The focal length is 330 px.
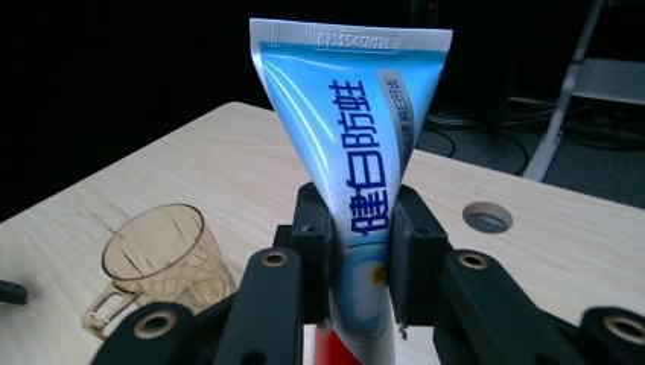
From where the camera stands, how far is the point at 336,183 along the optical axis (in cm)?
8.3

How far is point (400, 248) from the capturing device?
77 millimetres

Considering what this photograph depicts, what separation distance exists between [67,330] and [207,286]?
173 millimetres

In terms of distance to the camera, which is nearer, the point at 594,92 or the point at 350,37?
the point at 350,37

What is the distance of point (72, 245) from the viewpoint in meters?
0.408

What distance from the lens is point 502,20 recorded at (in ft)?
3.885

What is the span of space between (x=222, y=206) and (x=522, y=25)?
1173 mm

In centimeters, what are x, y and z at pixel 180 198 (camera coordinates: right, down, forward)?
(-19.4, 2.2, 45.3)

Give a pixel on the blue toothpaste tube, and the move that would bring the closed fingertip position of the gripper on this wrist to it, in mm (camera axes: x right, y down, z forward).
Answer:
(353, 152), offset (-1, -14, -28)

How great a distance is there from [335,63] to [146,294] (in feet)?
0.720

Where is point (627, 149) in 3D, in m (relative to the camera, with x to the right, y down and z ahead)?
(1.305, -0.139, 1.403)

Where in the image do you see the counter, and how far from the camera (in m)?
[228,163], 0.507 m

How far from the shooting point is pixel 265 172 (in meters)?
0.474

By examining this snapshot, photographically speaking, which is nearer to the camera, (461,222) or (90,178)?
(461,222)

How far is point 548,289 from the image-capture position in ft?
0.925

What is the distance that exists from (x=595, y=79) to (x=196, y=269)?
162.5 cm

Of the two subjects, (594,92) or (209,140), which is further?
(594,92)

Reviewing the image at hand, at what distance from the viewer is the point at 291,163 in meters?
0.483

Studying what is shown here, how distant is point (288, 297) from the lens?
5.8cm
